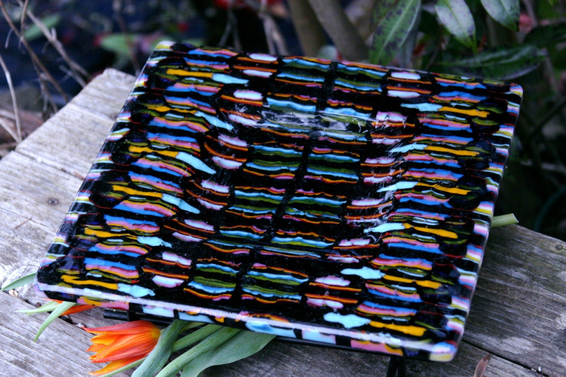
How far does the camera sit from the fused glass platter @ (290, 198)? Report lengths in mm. 565
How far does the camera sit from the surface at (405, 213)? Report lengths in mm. 531
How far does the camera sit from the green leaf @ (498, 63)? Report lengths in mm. 693
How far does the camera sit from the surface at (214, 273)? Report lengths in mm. 503
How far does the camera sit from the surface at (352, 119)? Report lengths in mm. 605
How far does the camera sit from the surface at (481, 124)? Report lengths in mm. 564
